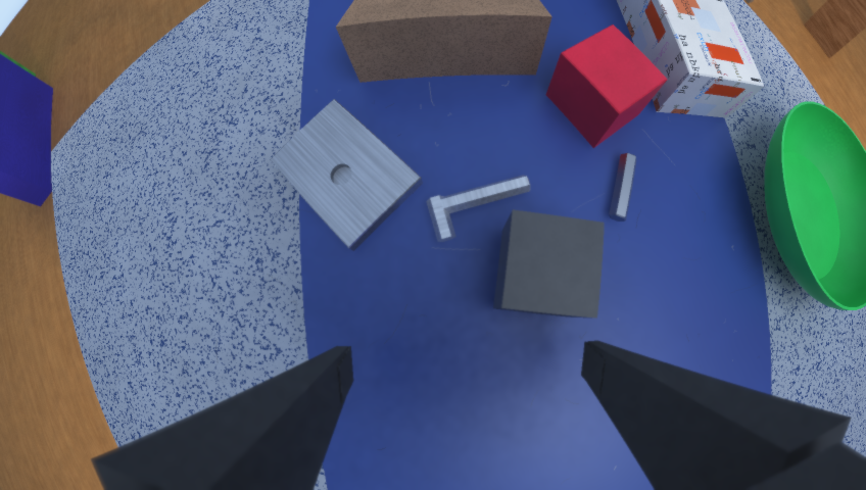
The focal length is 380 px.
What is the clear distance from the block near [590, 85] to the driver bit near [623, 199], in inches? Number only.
0.5
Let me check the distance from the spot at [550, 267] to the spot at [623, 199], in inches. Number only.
2.6
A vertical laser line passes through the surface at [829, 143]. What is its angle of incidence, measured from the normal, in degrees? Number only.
59
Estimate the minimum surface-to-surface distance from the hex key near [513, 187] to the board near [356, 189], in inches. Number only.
0.4
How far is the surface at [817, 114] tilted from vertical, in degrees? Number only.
11
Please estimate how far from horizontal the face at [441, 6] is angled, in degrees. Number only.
27
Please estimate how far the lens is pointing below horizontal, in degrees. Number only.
79
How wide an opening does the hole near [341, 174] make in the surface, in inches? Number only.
0.4
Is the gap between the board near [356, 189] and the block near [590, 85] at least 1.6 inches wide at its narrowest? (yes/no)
Yes
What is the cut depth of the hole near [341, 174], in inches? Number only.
0.2
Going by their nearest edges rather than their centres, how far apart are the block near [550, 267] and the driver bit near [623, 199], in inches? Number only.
0.8
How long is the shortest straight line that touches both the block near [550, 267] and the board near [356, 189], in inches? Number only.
1.8
